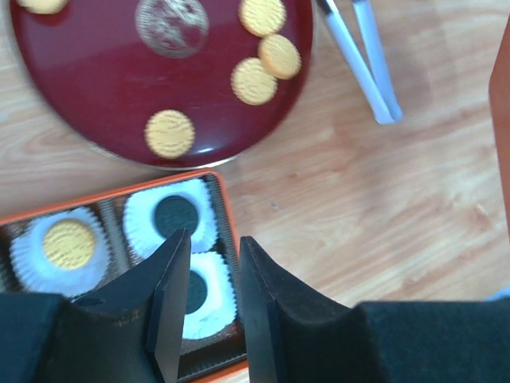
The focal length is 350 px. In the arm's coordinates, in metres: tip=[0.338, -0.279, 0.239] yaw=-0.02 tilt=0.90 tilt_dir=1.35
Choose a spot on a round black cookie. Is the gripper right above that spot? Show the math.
Round black cookie: at (177, 215)
Going straight down, the gripper lands at: (165, 213)
Offset right in the image ≈ 0.012 m
Offset up in the image ≈ -0.002 m
Image right, in the arm's axes = (cos(yaw), sin(yaw)) = (cos(-0.02), sin(-0.02)) = (1.000, -0.020)
Image up, in the arm's axes = (-sin(yaw), cos(yaw)) = (0.020, 1.000)
Move = offset right × image right + offset up × image up = 0.012 × (1.000, -0.020) + (-0.002) × (0.020, 1.000) = (0.012, -0.002) m
Target = tip + move = (0.338, -0.279) + (0.012, -0.002) = (0.350, -0.281) m
Length of the move = √(0.012² + (-0.002)²) = 0.012 m
Lined up (within 0.02 m)? 0.012 < 0.02, so yes
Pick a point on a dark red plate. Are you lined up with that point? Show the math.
Dark red plate: at (108, 77)
Going straight down, the gripper lands at: (165, 213)
Offset right in the image ≈ -0.059 m
Offset up in the image ≈ 0.134 m
Image right, in the arm's axes = (cos(yaw), sin(yaw)) = (cos(-0.02), sin(-0.02)) = (1.000, -0.020)
Image up, in the arm's axes = (-sin(yaw), cos(yaw)) = (0.020, 1.000)
Move = offset right × image right + offset up × image up = -0.059 × (1.000, -0.020) + 0.134 × (0.020, 1.000) = (-0.056, 0.135) m
Target = tip + move = (0.338, -0.279) + (-0.056, 0.135) = (0.282, -0.144) m
Length of the move = √((-0.056)² + 0.135²) = 0.146 m
Lined up (within 0.02 m)? 0.146 ≥ 0.02, so no
